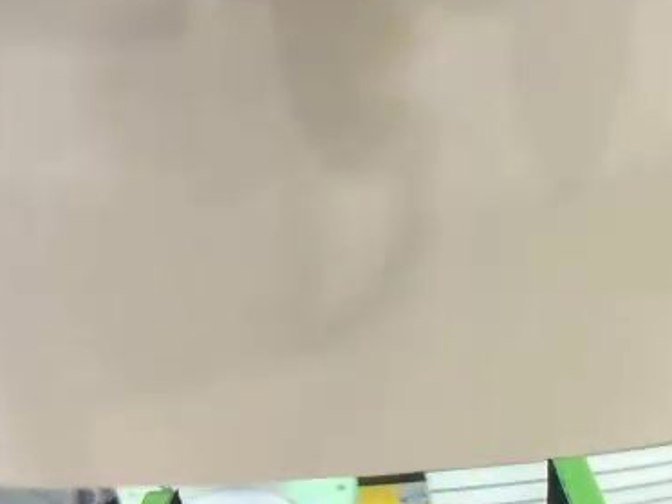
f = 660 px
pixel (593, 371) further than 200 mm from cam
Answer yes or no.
yes
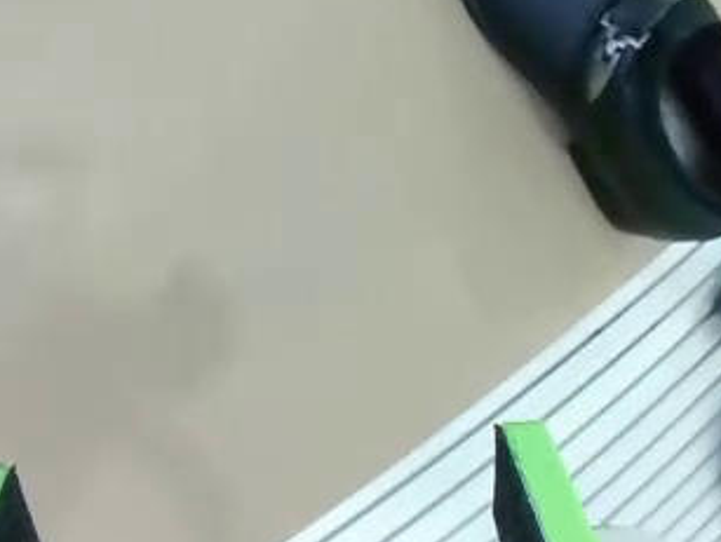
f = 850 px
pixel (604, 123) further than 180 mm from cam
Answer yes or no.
yes
